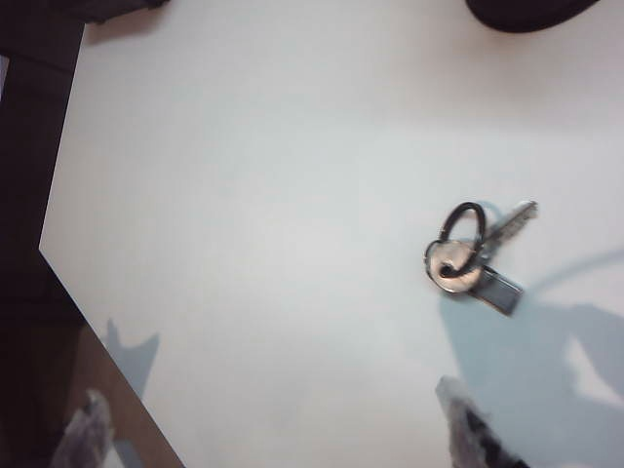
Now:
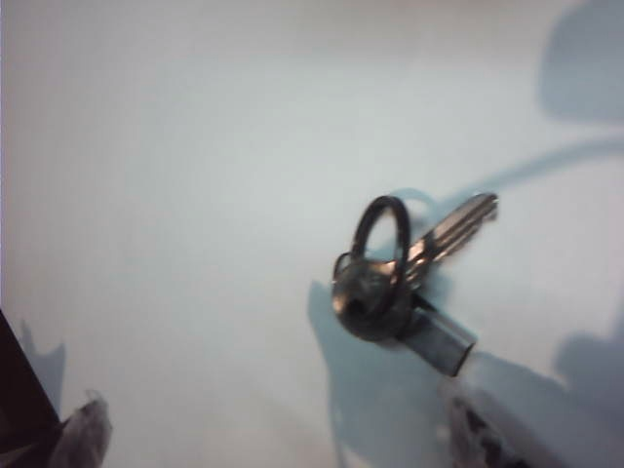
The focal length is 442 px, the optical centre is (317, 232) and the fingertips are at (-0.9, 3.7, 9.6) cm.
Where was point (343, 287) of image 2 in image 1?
[435, 259]
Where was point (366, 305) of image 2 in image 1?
[454, 265]
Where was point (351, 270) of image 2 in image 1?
[442, 246]
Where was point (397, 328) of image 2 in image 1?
[473, 283]
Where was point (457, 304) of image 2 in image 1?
[511, 269]
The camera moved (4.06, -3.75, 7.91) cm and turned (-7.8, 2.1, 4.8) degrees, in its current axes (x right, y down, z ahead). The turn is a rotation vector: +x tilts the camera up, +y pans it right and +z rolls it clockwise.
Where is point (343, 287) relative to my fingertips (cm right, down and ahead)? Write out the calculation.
Same point in image 1: (435, 259)
Lens distortion: small
With the camera's turn undone = (435, 259) rotated by (7.8, -2.1, -4.8) degrees = (417, 190)
Parallax in y = 190 - 287 = -97 px
Pixels from centre = 190 - 232 = -42 px
Depth = (focal length * move down - pixels from centre * move ahead) / parallax = (442 * (-3.75) - (-42) * 7.91) / (-97) = (-1657.5 - (-332.22)) / (-97) = -1325.28 / (-97) = 13.7 cm
Right of the camera = (x - centre x) * depth / focal length = (343 - 317) * 13.7 / 442 = 0.8 cm
Down from the camera = (y - centre y) * depth / focal length = (287 - 232) * 13.7 / 442 = 1.7 cm
From the fingertips = (right, down, depth) - fingertips = (0.8, 1.7, 13.7) - (-0.9, 3.7, 9.6) = (1.7, -2.0, 4.1) cm
Between the fingers? no
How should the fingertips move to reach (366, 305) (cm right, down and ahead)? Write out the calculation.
Same point in image 1: (454, 265)
Lens distortion: small
With the camera's turn undone = (454, 265) rotated by (7.8, -2.1, -4.8) degrees = (436, 194)
Parallax in y = 194 - 305 = -111 px
Pixels from centre = 194 - 232 = -38 px
Depth = (focal length * move down - pixels from centre * move ahead) / parallax = (442 * (-3.75) - (-38) * 7.91) / (-111) = (-1657.5 - (-300.58)) / (-111) = -1356.92 / (-111) = 12.2 cm
Right of the camera = (x - centre x) * depth / focal length = (366 - 317) * 12.2 / 442 = 1.4 cm
Down from the camera = (y - centre y) * depth / focal length = (305 - 232) * 12.2 / 442 = 2.0 cm
From the fingertips = (right, down, depth) - fingertips = (1.4, 2.0, 12.2) - (-0.9, 3.7, 9.6) = (2.3, -1.7, 2.6) cm
Between the fingers? no
